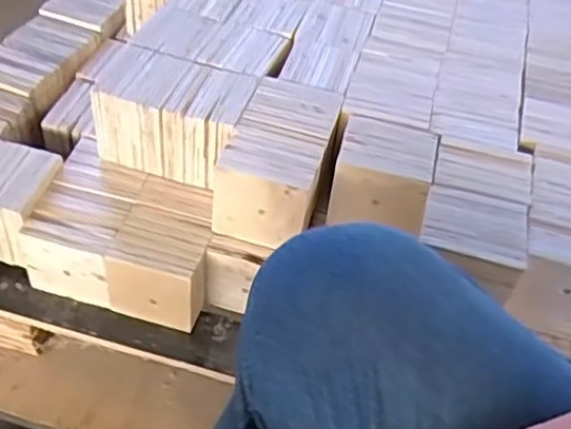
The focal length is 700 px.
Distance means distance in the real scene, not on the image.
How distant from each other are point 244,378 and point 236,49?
0.409m

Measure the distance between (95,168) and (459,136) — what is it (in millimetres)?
388

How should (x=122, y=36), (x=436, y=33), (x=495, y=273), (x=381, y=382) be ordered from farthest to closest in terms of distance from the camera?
1. (x=122, y=36)
2. (x=436, y=33)
3. (x=495, y=273)
4. (x=381, y=382)

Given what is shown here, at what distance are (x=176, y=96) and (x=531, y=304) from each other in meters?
0.402

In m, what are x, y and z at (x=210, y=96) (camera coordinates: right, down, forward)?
(-0.077, -0.120, 0.723)

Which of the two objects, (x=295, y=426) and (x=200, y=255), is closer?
(x=295, y=426)

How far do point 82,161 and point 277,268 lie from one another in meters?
0.370

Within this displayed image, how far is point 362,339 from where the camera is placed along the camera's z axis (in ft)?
1.422

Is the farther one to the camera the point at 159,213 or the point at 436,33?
the point at 436,33

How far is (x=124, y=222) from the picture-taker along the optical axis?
0.715 meters

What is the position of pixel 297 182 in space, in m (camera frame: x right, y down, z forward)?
(0.011, -0.029, 0.648)

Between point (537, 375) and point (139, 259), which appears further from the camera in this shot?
point (139, 259)

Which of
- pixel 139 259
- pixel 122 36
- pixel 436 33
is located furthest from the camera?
pixel 122 36

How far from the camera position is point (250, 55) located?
0.775m

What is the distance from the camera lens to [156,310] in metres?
0.727

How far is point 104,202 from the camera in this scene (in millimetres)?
733

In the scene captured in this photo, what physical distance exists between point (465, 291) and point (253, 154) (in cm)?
27.3

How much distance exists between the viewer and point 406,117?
733 mm

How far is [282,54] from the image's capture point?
79.0 cm

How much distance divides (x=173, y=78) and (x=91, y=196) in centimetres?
15.1

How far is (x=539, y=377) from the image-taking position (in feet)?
1.420

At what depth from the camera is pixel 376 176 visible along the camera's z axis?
66.9 centimetres

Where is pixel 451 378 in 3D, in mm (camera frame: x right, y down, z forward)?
(100, 99, 422)
